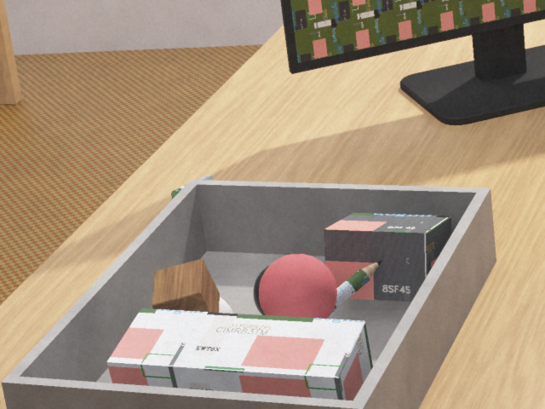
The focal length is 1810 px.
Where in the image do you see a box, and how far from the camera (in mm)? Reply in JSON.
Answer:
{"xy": [243, 354], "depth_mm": 1423}

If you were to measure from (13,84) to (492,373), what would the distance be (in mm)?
2895

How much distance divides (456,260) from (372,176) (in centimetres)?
37.0

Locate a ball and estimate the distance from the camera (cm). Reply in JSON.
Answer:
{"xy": [298, 288], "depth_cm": 150.5}

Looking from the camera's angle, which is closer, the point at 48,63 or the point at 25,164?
the point at 25,164

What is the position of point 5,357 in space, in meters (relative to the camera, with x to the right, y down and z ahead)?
(-0.241, 0.138, 1.632)

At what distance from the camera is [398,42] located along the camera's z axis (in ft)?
6.709

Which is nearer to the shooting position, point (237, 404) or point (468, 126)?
point (237, 404)

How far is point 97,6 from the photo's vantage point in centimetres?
452.1

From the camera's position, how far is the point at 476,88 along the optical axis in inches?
82.29

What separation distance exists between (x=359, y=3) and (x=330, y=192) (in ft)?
1.230

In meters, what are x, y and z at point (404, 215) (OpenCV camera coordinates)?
(0.121, 0.010, 1.656)

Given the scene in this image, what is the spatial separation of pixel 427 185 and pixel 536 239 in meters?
0.185

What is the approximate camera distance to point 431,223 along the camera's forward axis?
1.611 m

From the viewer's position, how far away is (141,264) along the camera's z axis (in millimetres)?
1642

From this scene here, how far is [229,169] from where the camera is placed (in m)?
1.981

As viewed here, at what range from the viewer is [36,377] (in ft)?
4.686

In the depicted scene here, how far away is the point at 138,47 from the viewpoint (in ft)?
14.903
